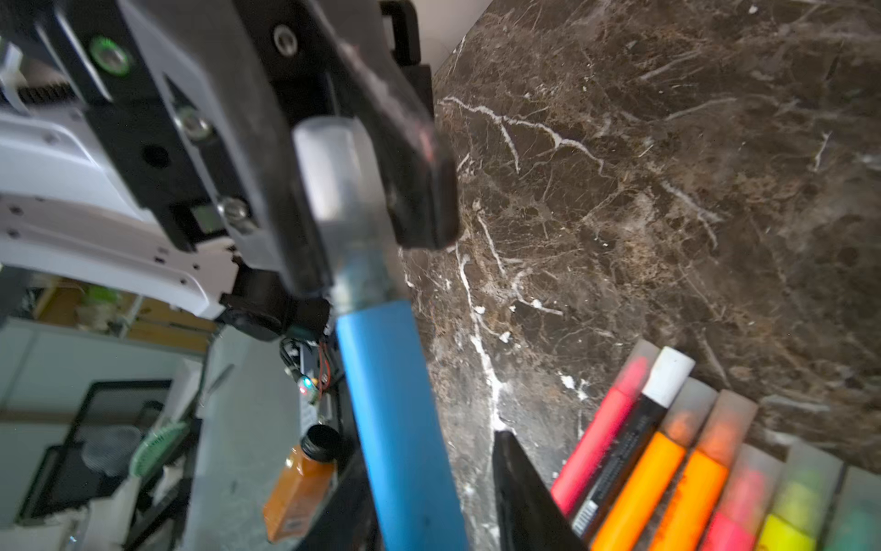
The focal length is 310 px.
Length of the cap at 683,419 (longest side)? 3.5 centimeters.
